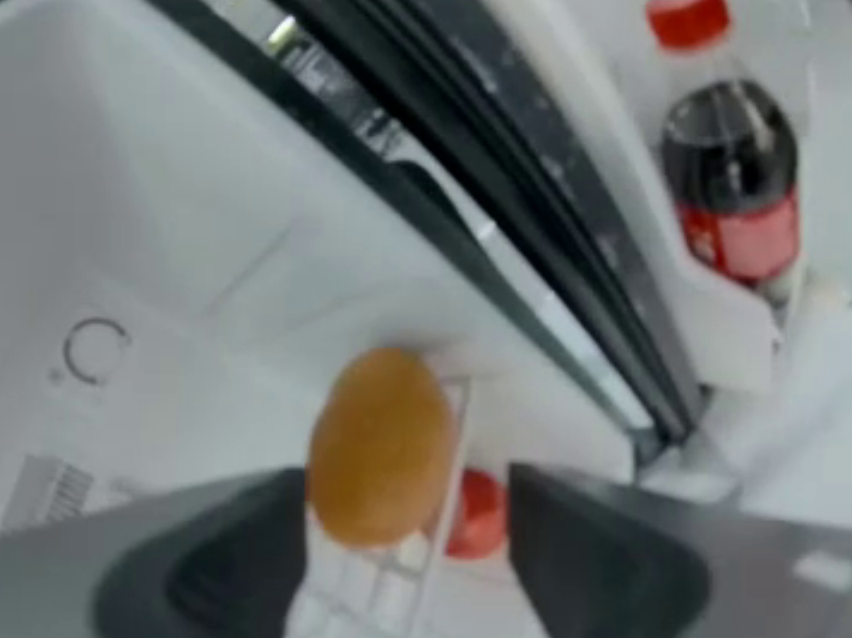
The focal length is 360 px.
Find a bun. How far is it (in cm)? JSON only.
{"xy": [380, 444], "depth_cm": 13.8}
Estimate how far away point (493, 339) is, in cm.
15.9
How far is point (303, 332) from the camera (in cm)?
19.6
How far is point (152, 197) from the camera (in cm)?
13.4
